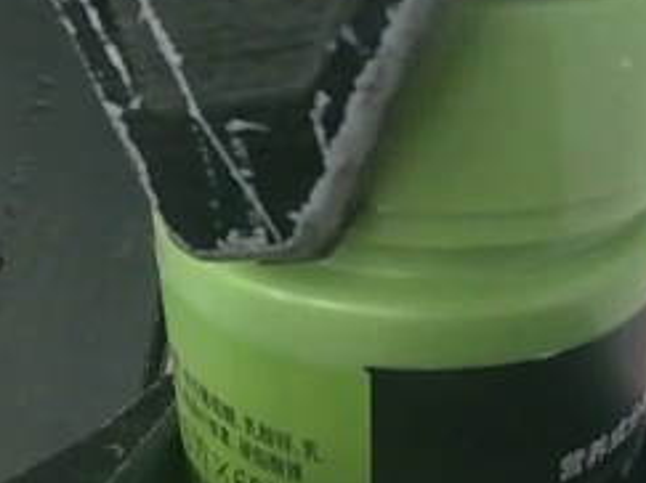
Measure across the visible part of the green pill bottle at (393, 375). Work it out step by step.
Actual size ≈ 4.5 cm
Opposite edges: (172, 341), (642, 414)
Size in pixels = √((642 - 172)² + (414 - 341)²) = 476 px
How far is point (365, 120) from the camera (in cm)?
6.4
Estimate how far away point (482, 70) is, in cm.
7.3
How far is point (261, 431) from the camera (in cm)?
9.1
